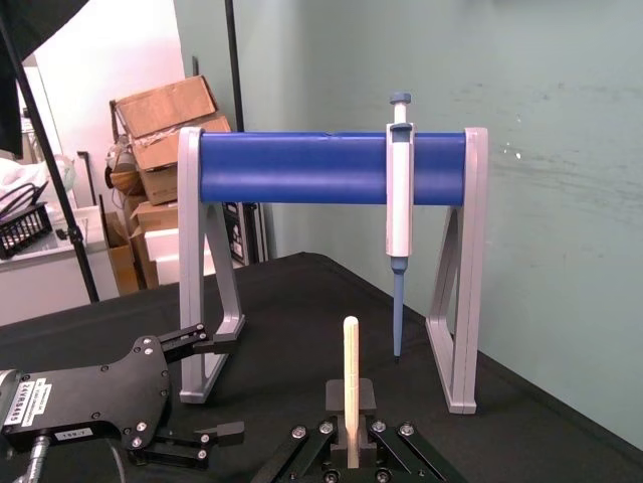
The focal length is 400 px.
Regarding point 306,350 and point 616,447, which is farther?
point 306,350

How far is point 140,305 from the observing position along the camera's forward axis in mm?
606

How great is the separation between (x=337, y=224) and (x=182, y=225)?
2.849ft

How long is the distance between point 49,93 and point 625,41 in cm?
243.3

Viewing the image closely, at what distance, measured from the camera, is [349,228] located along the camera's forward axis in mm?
1180

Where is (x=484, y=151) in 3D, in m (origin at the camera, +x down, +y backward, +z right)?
(-0.089, -0.364, 0.147)

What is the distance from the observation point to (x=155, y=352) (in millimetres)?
300

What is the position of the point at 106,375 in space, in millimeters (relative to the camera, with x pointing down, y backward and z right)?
(91, -278, -155)

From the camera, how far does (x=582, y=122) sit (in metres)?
0.586

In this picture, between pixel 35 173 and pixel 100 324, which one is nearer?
pixel 100 324

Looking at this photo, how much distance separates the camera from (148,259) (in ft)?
5.595

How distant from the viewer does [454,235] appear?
1.459 ft

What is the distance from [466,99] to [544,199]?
0.238m

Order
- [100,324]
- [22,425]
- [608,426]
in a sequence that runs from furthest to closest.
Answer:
[608,426]
[100,324]
[22,425]

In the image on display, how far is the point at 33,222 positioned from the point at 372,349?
3.407ft

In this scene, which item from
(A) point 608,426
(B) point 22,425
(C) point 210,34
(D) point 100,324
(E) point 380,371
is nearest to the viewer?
(B) point 22,425

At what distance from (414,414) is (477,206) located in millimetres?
217

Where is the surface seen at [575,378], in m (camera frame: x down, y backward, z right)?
(0.230, -0.689, 0.439)

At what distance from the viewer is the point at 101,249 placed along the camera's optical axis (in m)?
1.064

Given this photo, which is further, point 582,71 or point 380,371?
point 582,71

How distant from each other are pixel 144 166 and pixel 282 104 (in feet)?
1.962

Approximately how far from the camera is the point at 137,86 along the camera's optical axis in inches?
87.01

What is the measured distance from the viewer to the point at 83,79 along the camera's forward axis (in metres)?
2.087
